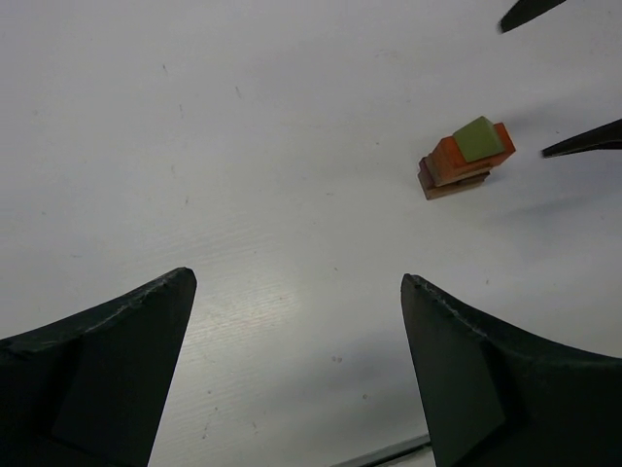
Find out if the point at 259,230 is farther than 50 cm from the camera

No

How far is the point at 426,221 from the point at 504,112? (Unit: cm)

16.0 cm

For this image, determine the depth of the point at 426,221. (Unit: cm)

38.5 cm

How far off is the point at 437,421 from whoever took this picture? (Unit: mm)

106 mm

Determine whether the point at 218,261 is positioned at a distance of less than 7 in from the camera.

No

